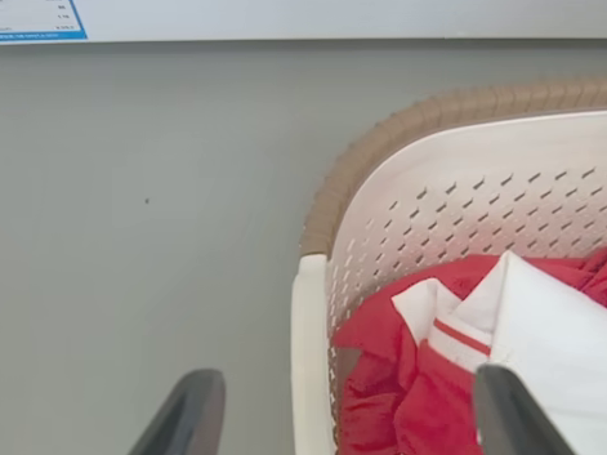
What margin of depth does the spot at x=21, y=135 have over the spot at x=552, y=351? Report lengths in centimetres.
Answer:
12.5 cm
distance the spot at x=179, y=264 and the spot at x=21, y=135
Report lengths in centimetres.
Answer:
11.3 cm
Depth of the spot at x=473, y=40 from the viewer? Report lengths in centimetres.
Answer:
38.7 cm
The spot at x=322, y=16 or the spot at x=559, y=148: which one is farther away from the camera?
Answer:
the spot at x=322, y=16
